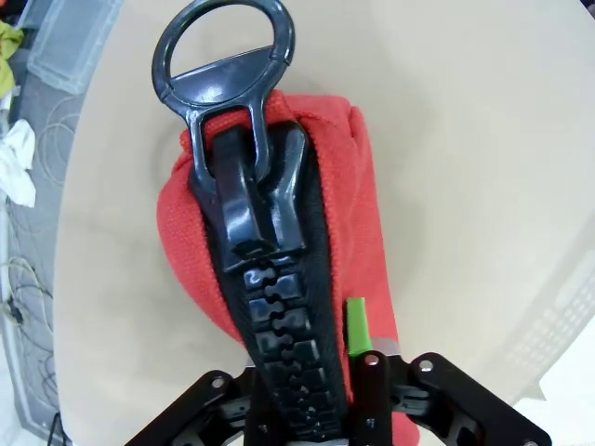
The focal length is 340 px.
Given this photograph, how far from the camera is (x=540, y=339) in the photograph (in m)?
0.227

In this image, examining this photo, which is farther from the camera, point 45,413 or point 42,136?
point 45,413

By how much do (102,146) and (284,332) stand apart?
145 mm

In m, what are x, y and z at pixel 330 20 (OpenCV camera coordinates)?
(0.014, -0.095, 0.135)

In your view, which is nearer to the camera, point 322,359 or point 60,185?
point 322,359

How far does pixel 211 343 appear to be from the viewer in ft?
0.684

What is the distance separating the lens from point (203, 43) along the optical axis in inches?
5.38

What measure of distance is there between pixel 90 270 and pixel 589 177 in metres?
0.337

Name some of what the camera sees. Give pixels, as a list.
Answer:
- pouch (358, 195)

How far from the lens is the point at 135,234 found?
6.90 inches

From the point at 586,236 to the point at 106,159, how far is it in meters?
0.321

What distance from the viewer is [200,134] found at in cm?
7.5

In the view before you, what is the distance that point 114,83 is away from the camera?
141mm

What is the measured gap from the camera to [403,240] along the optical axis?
0.182 meters

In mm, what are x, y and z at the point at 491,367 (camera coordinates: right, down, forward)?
(161, 117, 235)

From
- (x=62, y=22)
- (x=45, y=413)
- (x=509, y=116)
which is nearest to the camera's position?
(x=509, y=116)

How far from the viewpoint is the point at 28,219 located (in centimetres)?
106.6
